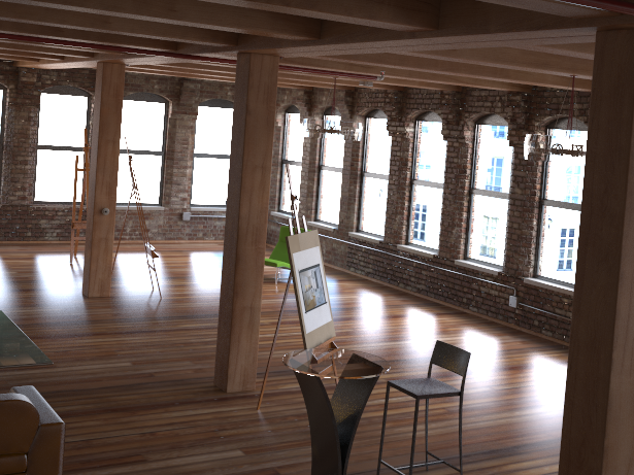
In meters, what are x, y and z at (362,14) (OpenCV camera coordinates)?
(0.26, -1.29, 5.22)

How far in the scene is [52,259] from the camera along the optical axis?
49.4 feet

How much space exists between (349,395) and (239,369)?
2.40 metres

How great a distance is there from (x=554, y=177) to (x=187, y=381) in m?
5.60

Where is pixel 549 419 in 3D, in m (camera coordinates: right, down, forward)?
(2.10, 1.64, 8.26)

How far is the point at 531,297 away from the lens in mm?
11807

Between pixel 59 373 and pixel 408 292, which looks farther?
pixel 408 292

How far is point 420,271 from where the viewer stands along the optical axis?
13.9 meters

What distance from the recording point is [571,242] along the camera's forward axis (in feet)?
37.4

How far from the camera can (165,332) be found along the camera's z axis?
10.6 metres

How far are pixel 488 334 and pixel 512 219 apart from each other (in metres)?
1.60

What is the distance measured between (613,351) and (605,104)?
1.24 metres

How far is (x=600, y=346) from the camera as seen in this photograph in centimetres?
457

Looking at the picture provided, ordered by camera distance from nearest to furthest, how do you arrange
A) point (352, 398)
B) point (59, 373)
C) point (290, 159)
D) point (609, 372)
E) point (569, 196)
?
1. point (609, 372)
2. point (352, 398)
3. point (59, 373)
4. point (569, 196)
5. point (290, 159)

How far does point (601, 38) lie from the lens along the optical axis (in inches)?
178

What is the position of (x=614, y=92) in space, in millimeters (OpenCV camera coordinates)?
(1491, -724, 4451)

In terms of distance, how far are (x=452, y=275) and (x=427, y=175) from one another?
1.74 meters

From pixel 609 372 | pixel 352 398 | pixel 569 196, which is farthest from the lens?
pixel 569 196

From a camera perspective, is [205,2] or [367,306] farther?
[367,306]

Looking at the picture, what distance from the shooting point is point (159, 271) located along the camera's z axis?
14.6 m

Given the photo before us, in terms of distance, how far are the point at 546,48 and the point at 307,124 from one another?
6019mm

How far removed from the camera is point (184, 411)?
25.9ft

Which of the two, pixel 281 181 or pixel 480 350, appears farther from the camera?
pixel 281 181
